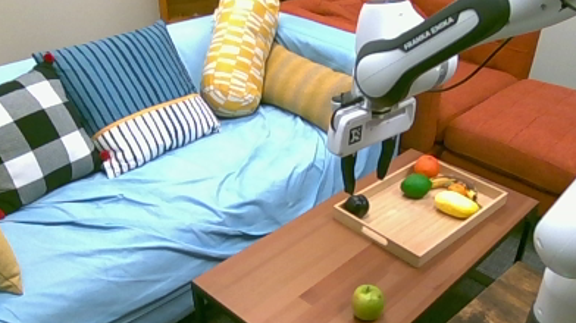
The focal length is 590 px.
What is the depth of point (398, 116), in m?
1.09
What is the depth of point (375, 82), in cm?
85.9
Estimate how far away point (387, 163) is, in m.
1.14
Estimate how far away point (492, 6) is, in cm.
73.0
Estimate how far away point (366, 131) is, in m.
1.04
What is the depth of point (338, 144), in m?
1.01
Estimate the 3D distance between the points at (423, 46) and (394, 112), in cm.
28.0
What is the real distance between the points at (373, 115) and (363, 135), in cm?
4.0
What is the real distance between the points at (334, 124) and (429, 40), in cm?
25.1
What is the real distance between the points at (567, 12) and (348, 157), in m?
0.44
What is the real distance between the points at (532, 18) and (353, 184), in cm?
45.2
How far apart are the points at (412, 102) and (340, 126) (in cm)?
17.3
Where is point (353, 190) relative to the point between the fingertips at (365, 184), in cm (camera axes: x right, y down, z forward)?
-2.6, 1.3, -3.8
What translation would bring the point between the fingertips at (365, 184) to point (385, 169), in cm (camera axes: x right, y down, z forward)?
4.1, -2.9, 0.5
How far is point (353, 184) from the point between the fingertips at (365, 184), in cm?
5.3
